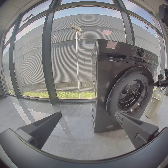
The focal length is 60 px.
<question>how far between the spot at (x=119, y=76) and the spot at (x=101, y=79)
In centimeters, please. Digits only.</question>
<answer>11.3</answer>
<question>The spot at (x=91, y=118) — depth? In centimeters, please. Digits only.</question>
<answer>70.9</answer>
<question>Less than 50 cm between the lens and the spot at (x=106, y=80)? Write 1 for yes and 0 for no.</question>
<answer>1</answer>
